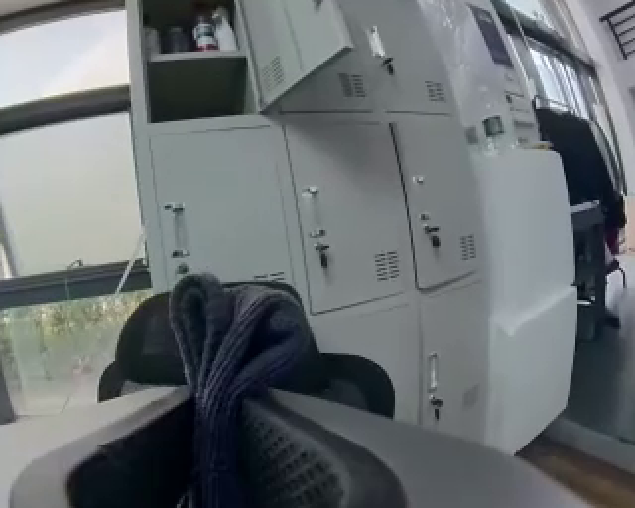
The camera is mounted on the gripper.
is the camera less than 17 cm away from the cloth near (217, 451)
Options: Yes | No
Yes
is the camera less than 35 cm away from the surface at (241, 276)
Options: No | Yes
No
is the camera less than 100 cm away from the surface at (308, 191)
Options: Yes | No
Yes
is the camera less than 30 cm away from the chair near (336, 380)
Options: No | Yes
No
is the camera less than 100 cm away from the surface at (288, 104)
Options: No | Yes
Yes
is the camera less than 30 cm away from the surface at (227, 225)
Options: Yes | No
No
